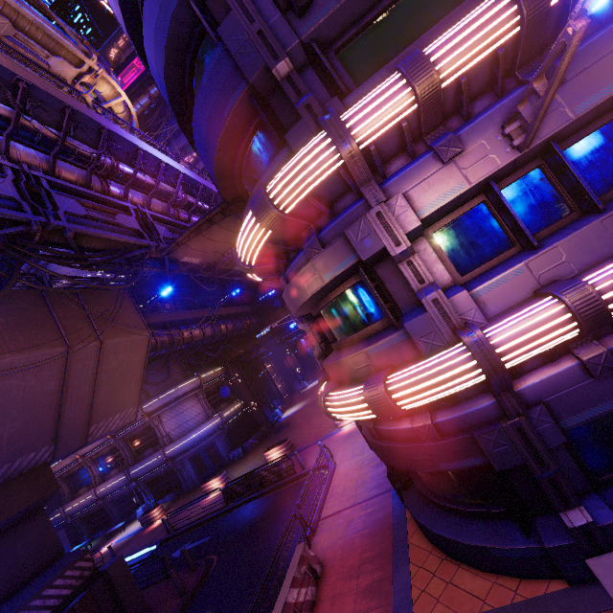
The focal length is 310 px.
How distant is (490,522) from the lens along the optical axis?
6.62 meters

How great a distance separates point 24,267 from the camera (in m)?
35.9

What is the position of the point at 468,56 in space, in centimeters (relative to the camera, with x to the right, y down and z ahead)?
(269, -414, 509)

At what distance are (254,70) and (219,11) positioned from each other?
7.70 feet

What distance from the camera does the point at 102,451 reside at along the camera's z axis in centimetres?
3177

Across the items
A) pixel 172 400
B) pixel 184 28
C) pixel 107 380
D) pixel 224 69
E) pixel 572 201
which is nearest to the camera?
pixel 572 201

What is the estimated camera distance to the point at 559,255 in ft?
18.0

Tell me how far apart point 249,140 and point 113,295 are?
39.0ft

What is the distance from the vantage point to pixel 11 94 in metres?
10.1

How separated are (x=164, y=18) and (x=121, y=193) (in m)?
9.50

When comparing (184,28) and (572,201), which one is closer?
(572,201)

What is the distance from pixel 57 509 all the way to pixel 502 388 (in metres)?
46.4

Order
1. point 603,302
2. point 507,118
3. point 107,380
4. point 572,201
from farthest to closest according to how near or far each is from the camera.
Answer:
point 107,380 > point 572,201 > point 507,118 > point 603,302

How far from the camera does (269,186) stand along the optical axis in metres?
6.41

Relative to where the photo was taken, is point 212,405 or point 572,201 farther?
point 212,405

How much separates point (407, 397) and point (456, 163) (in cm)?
455

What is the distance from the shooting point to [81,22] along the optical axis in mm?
75750

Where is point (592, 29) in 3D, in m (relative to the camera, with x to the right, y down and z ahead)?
(5.01, -4.86, 5.37)

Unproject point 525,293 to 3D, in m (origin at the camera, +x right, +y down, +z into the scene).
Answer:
(4.04, -0.24, 5.66)

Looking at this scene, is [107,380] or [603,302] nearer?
[603,302]

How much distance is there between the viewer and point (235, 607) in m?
10.3

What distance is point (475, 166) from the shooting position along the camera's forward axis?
5.80 m

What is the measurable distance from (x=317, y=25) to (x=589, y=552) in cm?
1129
